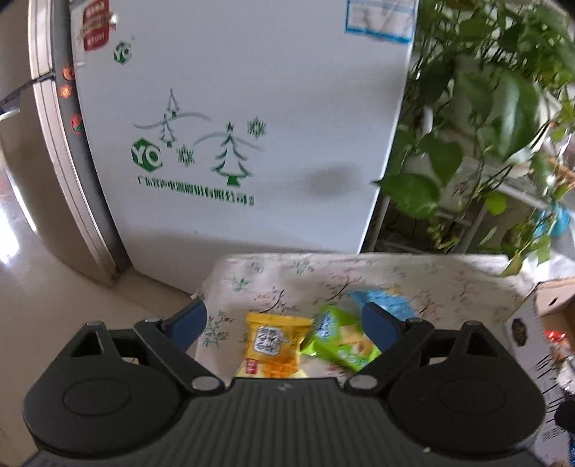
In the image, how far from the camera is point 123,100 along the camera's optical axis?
0.301 meters

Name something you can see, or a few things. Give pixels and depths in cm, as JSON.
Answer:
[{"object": "white freezer", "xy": [252, 126], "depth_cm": 28.2}, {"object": "worktop", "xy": [395, 273], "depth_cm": 34.1}]

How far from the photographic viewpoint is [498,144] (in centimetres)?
18.1

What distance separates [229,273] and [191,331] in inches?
8.09

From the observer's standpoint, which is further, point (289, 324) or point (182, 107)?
point (182, 107)

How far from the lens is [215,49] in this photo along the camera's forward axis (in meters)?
0.231

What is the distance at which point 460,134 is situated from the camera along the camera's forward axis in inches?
11.86

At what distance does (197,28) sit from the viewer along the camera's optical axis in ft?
0.709

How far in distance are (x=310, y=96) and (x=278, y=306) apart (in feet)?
0.744

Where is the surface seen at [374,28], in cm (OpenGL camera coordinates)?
(8.2, 19.5, -17.8)

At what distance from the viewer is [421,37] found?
0.921 feet

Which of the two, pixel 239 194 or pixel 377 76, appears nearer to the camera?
pixel 377 76

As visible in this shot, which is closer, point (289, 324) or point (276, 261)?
point (289, 324)

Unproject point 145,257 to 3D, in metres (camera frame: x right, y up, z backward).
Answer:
(-0.313, -0.037, -0.543)

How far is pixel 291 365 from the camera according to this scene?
220mm

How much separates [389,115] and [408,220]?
1.967 feet

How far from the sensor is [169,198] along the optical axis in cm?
39.6

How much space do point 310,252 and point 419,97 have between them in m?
0.281
